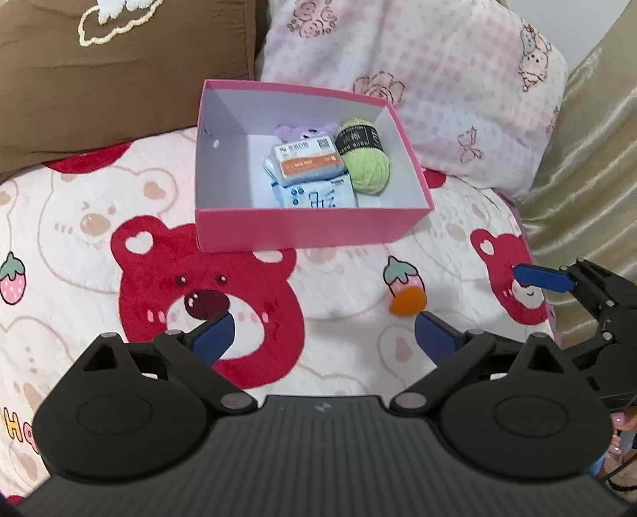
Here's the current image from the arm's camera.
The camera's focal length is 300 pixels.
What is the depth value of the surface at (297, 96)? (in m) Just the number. 0.390
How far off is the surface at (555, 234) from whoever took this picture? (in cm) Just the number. 71.5
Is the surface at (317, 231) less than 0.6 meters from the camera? yep
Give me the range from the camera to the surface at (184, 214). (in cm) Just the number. 36.3
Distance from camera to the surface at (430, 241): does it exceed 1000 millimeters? nope
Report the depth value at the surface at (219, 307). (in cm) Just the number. 32.9
